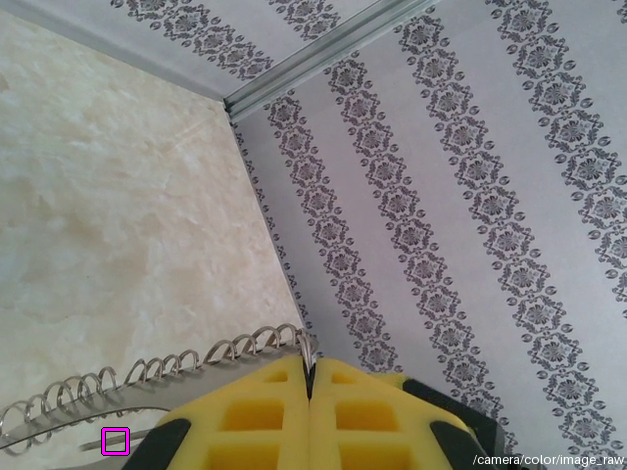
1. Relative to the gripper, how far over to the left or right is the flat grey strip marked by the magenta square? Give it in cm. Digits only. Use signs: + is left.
+15.3
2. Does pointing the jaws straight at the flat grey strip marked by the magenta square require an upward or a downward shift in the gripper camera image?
down
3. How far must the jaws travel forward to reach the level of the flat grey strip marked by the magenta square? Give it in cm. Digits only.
12.9
